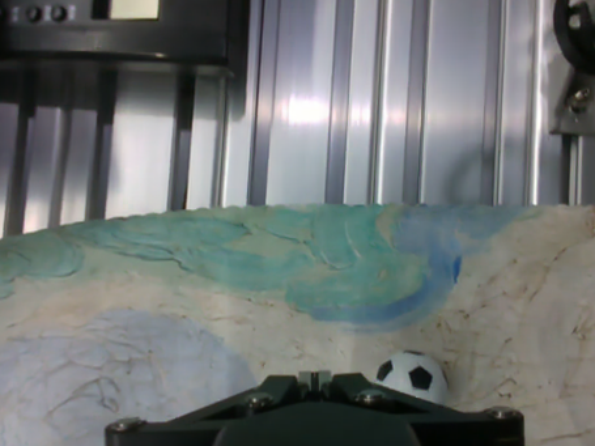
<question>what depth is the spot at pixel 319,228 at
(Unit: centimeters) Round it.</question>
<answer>Looks like 29 cm.</answer>
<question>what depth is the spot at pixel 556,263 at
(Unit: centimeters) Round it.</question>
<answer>Looks like 29 cm.</answer>
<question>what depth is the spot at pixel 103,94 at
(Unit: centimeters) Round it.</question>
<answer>Looks like 30 cm.</answer>
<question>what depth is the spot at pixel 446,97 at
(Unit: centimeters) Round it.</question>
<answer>Looks like 30 cm.</answer>
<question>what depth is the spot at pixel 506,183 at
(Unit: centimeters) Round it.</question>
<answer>Looks like 30 cm.</answer>
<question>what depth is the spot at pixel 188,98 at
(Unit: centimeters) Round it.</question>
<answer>Looks like 30 cm.</answer>
